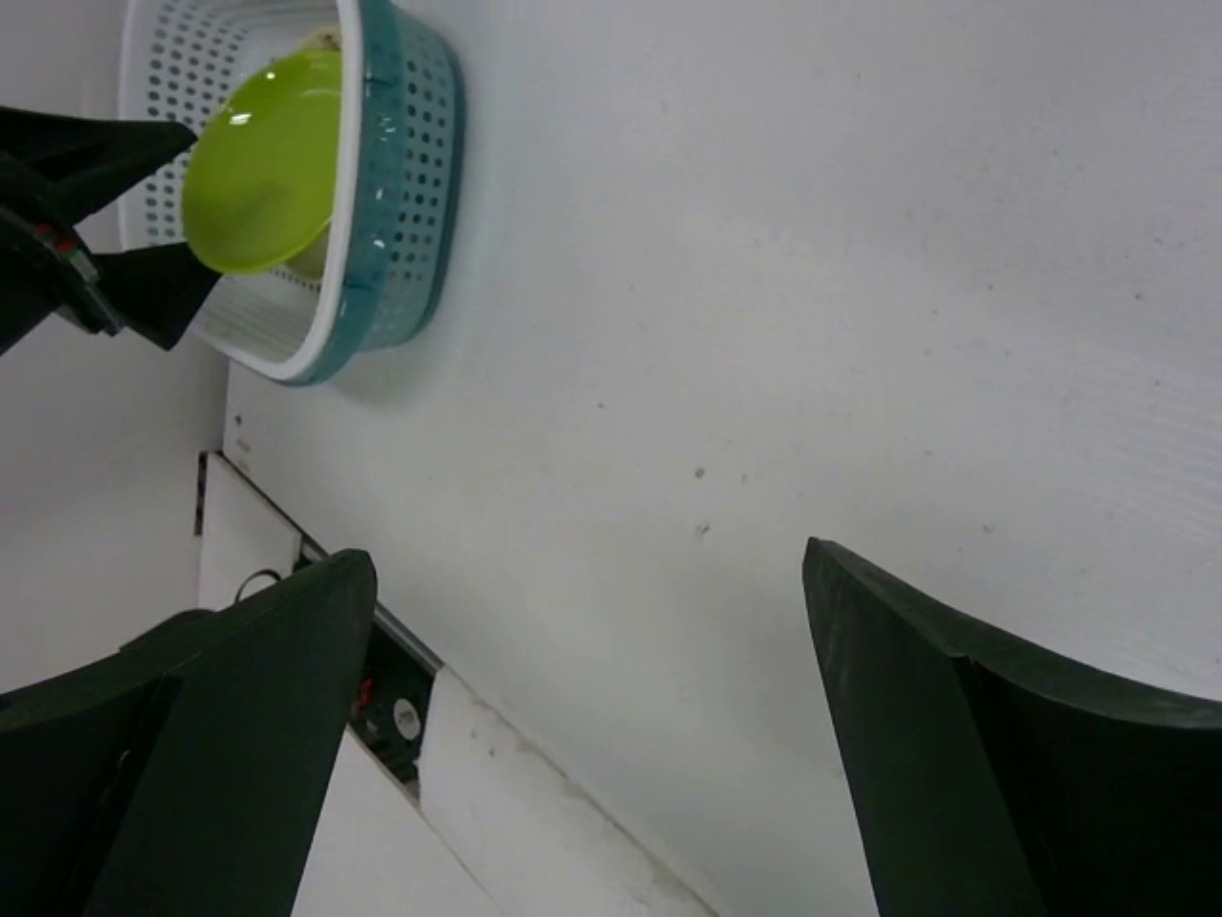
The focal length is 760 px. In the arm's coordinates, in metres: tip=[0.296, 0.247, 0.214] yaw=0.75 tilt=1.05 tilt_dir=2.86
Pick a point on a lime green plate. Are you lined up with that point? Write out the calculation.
Lime green plate: pixel (260, 170)
Where the gripper would land if lowered vertically: (926, 500)
Error right in the image: about -0.370 m
Error up in the image: about 0.192 m
Image right, in the arm's axes = (cos(yaw), sin(yaw)) = (cos(0.75), sin(0.75)) = (0.732, 0.682)
Image up, in the arm's axes = (-sin(yaw), cos(yaw)) = (-0.682, 0.732)
Move = error right * image right + error up * image up = -0.370 * (0.732, 0.682) + 0.192 * (-0.682, 0.732) = (-0.402, -0.112) m
Goal = tip + move = (0.296, 0.247) + (-0.402, -0.112) = (-0.106, 0.135) m
Length of the move = sqrt((-0.402)^2 + (-0.112)^2) = 0.417 m
Lined up (within 0.02 m)? 0.417 >= 0.02, so no
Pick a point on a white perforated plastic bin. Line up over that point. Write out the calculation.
White perforated plastic bin: pixel (384, 220)
Where the gripper would land if lowered vertically: (926, 500)
Error right in the image: about -0.254 m
Error up in the image: about 0.141 m
Image right, in the arm's axes = (cos(yaw), sin(yaw)) = (cos(0.75), sin(0.75)) = (0.732, 0.682)
Image up, in the arm's axes = (-sin(yaw), cos(yaw)) = (-0.682, 0.732)
Move = error right * image right + error up * image up = -0.254 * (0.732, 0.682) + 0.141 * (-0.682, 0.732) = (-0.282, -0.070) m
Goal = tip + move = (0.296, 0.247) + (-0.282, -0.070) = (0.014, 0.177) m
Length of the move = sqrt((-0.282)^2 + (-0.070)^2) = 0.291 m
Already lined up (within 0.02 m)? 0.291 >= 0.02, so no
